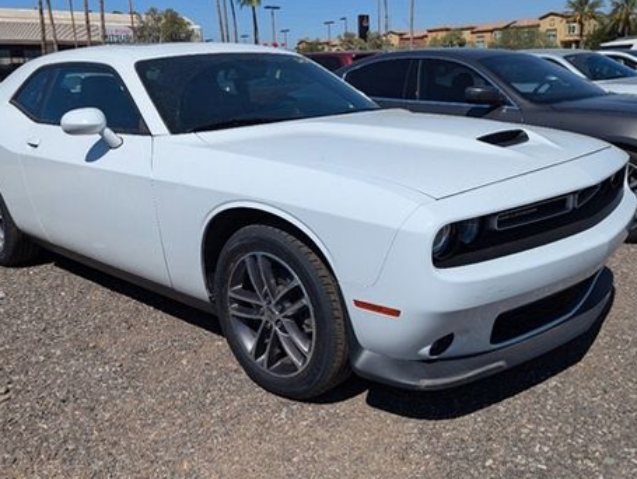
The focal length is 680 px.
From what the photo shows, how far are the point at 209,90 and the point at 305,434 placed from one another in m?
1.92

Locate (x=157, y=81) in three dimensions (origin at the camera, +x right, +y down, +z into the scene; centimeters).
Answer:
(-85, -84, 364)

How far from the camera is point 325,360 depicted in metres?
2.76

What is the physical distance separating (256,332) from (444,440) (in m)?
0.97

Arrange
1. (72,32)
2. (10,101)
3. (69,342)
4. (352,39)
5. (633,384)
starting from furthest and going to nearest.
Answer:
(352,39)
(72,32)
(10,101)
(69,342)
(633,384)

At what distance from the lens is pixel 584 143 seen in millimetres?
3372

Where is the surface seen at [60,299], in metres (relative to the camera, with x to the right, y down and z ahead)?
(-1.64, 0.38, 4.38)

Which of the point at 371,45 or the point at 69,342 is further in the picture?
the point at 371,45

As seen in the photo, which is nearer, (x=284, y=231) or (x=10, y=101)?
(x=284, y=231)

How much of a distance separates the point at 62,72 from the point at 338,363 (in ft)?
9.11

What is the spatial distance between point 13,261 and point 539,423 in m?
3.81

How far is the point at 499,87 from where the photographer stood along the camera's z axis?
5706mm

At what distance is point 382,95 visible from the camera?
6492 millimetres

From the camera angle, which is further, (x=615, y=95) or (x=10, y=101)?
(x=615, y=95)

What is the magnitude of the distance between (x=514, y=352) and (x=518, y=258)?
38 centimetres

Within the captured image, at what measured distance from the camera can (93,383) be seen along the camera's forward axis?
3302 millimetres

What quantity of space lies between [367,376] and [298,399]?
46 centimetres

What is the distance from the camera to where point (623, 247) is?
496cm

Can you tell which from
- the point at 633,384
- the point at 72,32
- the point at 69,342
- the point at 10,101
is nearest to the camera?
the point at 633,384

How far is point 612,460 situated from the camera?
2523mm

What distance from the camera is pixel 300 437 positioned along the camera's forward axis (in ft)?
9.12

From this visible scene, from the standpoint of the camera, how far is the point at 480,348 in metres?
2.60

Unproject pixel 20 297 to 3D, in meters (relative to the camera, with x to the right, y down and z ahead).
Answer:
(-1.93, 0.38, 4.44)
